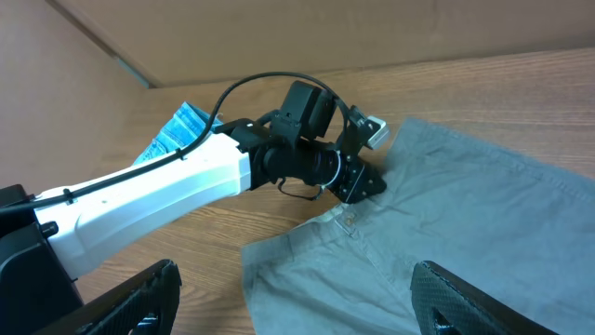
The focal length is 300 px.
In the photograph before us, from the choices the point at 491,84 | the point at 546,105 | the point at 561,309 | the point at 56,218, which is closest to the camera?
the point at 56,218

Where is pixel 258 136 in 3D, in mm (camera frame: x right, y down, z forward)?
(-40, -34, 340)

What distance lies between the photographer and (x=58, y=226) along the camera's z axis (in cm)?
22.1

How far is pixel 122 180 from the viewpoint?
0.867 ft

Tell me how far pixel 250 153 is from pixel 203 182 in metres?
0.060

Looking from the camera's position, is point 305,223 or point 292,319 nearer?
point 292,319

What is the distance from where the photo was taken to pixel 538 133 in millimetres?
474

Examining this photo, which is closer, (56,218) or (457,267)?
(56,218)

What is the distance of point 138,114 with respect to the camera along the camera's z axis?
38.18 inches

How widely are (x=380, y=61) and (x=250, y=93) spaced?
340mm

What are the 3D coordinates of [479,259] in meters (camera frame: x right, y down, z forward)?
(0.260, 0.131, 0.422)

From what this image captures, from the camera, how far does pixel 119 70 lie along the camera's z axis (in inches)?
38.07

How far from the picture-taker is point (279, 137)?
35.5 centimetres

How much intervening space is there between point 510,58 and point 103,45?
1.032 m

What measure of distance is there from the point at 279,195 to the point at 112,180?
369 millimetres

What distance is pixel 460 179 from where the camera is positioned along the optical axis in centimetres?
48.6

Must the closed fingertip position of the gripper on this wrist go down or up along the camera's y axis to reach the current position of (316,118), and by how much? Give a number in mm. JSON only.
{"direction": "up", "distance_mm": 95}

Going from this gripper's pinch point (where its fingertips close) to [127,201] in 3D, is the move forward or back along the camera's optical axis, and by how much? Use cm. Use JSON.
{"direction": "forward", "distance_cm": 15.5}

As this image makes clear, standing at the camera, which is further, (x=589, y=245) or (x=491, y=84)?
(x=491, y=84)

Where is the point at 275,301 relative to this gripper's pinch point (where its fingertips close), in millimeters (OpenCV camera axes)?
(-32, 190, 407)

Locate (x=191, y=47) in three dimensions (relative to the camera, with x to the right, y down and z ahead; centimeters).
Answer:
(-26.5, -30.5, 77.3)

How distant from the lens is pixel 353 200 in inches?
17.65

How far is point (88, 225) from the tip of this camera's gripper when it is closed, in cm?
20.9

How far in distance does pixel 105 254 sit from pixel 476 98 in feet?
1.985

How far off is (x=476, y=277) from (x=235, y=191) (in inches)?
13.77

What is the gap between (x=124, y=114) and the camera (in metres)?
0.993

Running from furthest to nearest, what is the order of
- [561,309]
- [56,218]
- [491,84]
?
[491,84] → [561,309] → [56,218]
